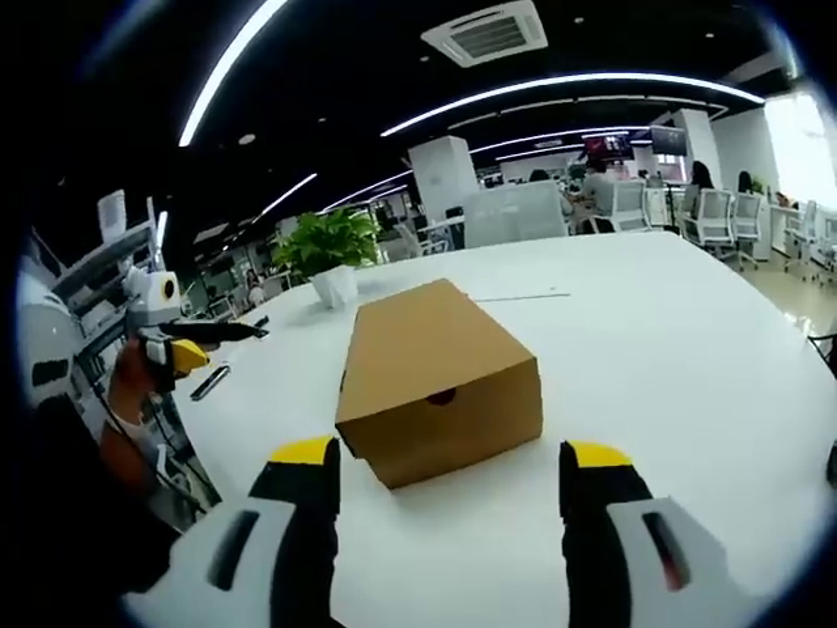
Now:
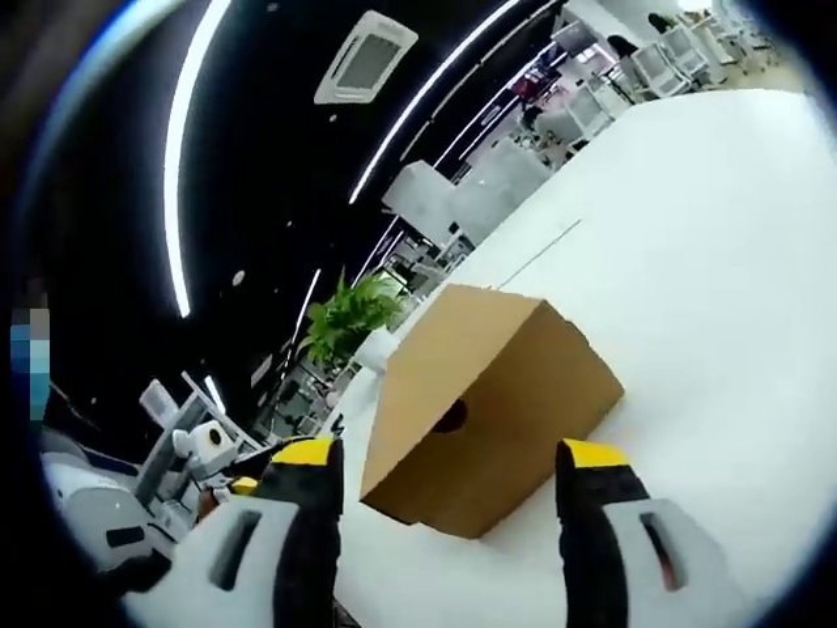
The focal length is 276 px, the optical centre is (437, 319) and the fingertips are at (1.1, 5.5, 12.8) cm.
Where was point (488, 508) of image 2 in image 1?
[423, 471]
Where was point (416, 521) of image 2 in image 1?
[362, 457]
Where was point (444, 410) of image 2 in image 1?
[440, 390]
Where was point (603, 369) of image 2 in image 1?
[539, 415]
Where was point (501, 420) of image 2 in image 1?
[469, 414]
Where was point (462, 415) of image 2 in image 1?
[449, 398]
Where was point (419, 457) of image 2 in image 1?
[399, 412]
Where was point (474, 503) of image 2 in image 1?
[418, 463]
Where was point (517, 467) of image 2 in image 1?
[460, 450]
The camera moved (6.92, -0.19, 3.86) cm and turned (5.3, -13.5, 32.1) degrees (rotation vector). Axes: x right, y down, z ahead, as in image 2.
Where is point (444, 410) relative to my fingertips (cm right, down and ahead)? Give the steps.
Match in image 1: (440, 390)
Lens distortion: small
Corrected for the turn = (440, 390) rotated by (-5.3, 13.5, -32.1) degrees = (552, 389)
Parallax in x = 552 - 444 = 108 px
Pixels from centre = 552 - 437 = 115 px
Depth = (focal length * move right - pixels from centre * move ahead) / parallax = (276 * 6.92 - 115 * 3.86) / 108 = (1909.92 - 443.9) / 108 = 1466.02 / 108 = 13.6 cm
Right of the camera = (x - centre x) * depth / focal length = (444 - 437) * 13.6 / 276 = 0.3 cm
Down from the camera = (y - centre y) * depth / focal length = (410 - 319) * 13.6 / 276 = 4.5 cm
Offset = (right, down, depth) - fingertips = (0.3, 4.5, 13.6) - (1.1, 5.5, 12.8) = (-0.8, -1.0, 0.8) cm
Between the fingers? maybe
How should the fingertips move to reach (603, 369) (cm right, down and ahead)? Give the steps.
Match in image 1: (539, 415)
Lens distortion: noticeable, but triangulation still works here
Corrected for the turn = (539, 415) rotated by (-5.3, 13.5, -32.1) degrees = (675, 358)
Parallax in x = 675 - 603 = 72 px
Pixels from centre = 675 - 437 = 238 px
Depth = (focal length * move right - pixels from centre * move ahead) / parallax = (276 * 6.92 - 238 * 3.86) / 72 = (1909.92 - 918.68) / 72 = 991.24 / 72 = 13.8 cm
Right of the camera: about 9.6 cm
Down from the camera: about 2.9 cm
Offset = (right, down, depth) - fingertips = (9.6, 2.9, 13.8) - (1.1, 5.5, 12.8) = (8.5, -2.6, 1.0) cm
Between the fingers? no
